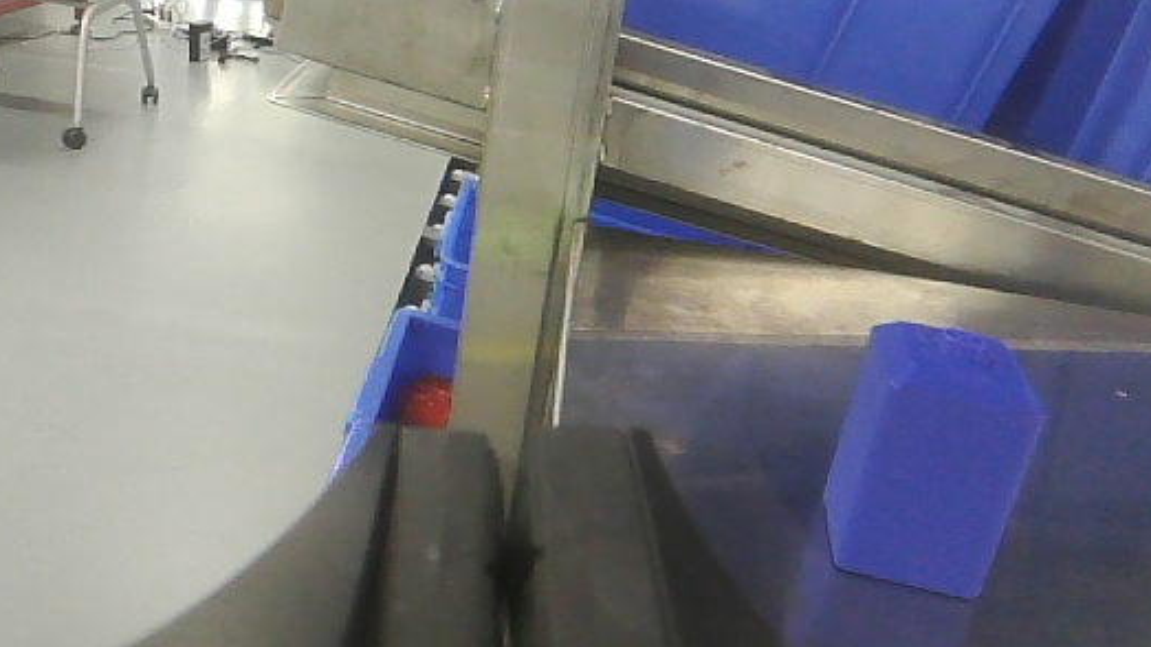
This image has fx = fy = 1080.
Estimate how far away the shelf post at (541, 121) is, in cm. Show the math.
True span ≈ 6.0 cm
Endpoints: (490, 113), (600, 132)
Span in pixels = √((600 − 490)² + (132 − 113)²) = 112 px
Distance = focal length × true span ÷ span in pixels = 1080 × 6.0 ÷ 112 = 57.9 cm
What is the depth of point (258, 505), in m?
1.54
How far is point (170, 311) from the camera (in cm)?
202.7
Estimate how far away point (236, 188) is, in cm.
265.9
